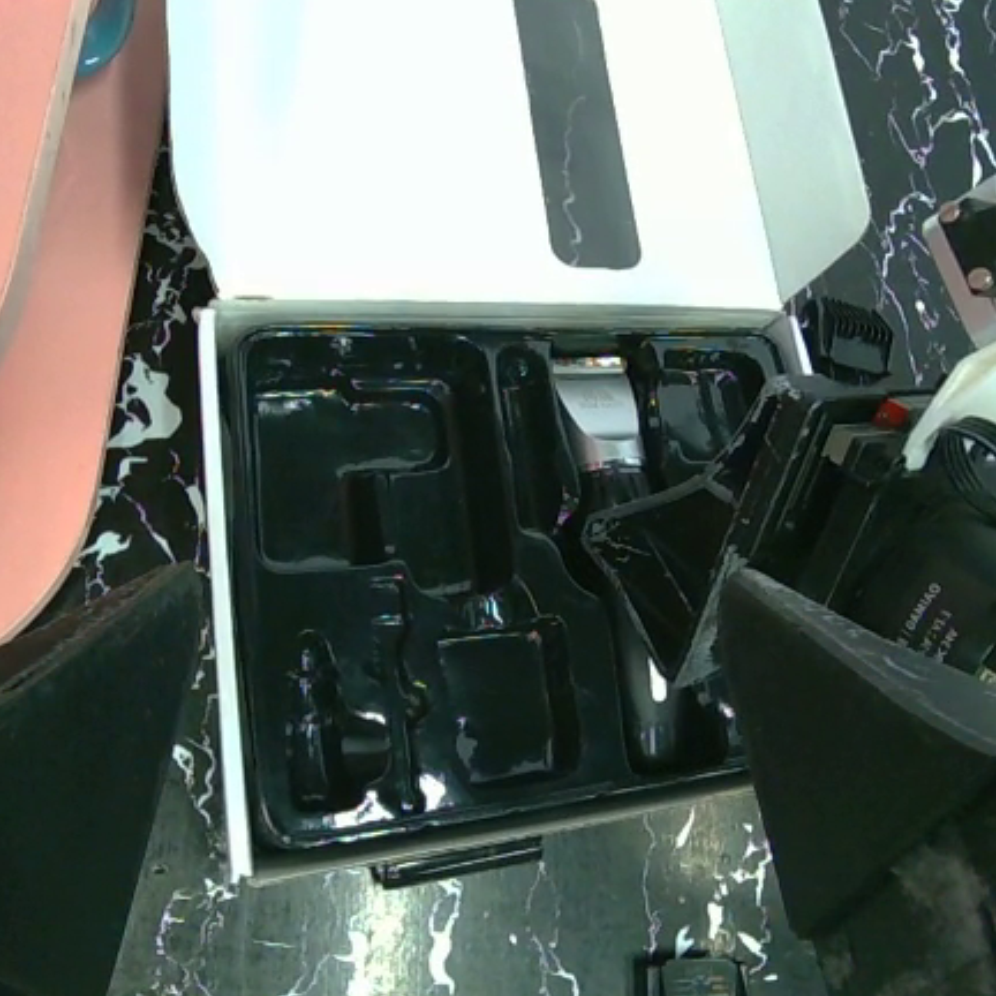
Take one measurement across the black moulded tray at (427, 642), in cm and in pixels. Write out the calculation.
Actual size ≈ 19.5 cm
Edge pixels: (493, 818), (502, 330)
Size in the image = √((502 - 493)² + (818 - 330)²) = 488 px
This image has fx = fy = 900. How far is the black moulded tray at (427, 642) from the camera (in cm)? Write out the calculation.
Depth = focal length · actual size / size in the image = 900 · 19.5 / 488 = 36.0 cm
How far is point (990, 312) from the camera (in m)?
0.22
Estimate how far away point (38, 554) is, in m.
0.33
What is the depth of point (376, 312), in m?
0.37
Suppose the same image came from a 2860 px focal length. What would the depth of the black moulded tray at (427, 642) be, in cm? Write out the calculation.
Depth = focal length · actual size / size in the image = 2860 · 19.5 / 488 = 114.3 cm
